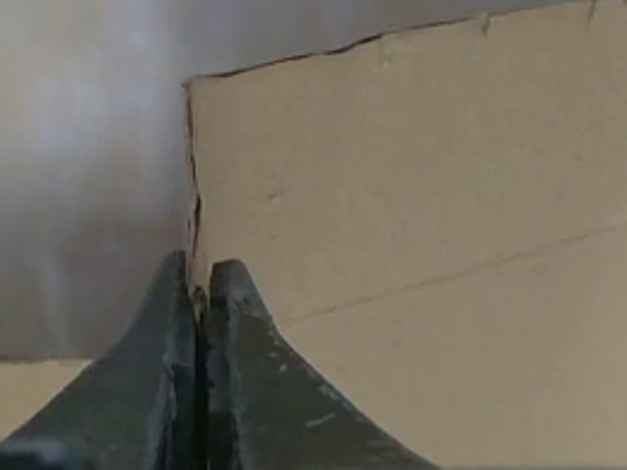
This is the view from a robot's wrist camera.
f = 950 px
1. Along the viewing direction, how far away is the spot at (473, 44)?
0.208 m.
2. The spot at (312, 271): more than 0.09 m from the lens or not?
Yes.
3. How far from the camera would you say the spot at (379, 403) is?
0.241 m.
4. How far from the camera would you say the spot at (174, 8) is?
0.243 m.
